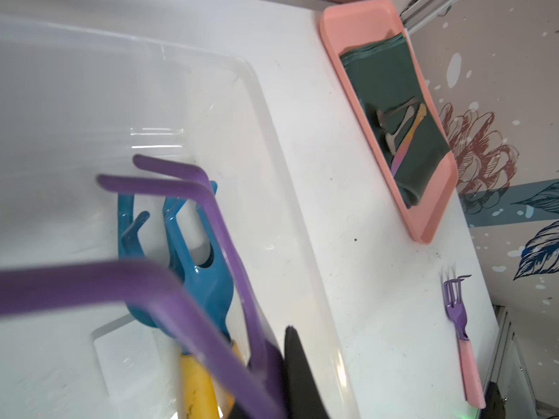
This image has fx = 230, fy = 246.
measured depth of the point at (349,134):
13.3 inches
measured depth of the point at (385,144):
14.8 inches
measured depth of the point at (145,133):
7.1 inches
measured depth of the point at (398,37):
17.3 inches
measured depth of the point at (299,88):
11.4 inches
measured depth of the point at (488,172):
22.1 inches
